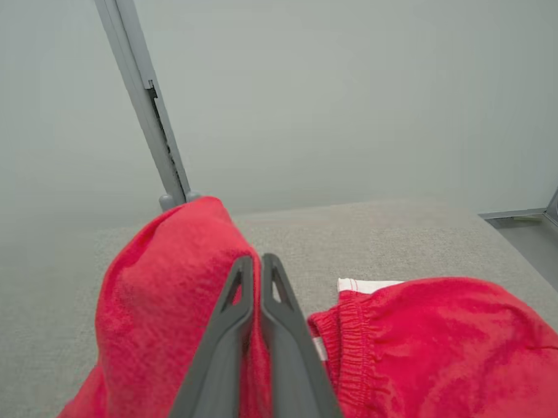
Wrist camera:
Find the distance between point <99, 269> and the camera. [centimeters] 33.7 cm
So how far away from us is point <97, 82> in this picture in centimeters? 53.0 cm
Which is farther out, point <392, 134> or point <258, 32>? point <392, 134>
Point <392, 134> to point <160, 203>, how far in centimeters? 55.3 cm
How far is point <357, 216> from where the picture was taken in centimeters? 41.3 cm
In this picture, how far from the camera is point <87, 283> in centimeters? 31.9 cm
What is the Euclidean distance between point <99, 269> and point <97, 82> in centimeters? 38.4 cm
What's the distance from my viewpoint to point <160, 203> in centimeters? 70.5 cm
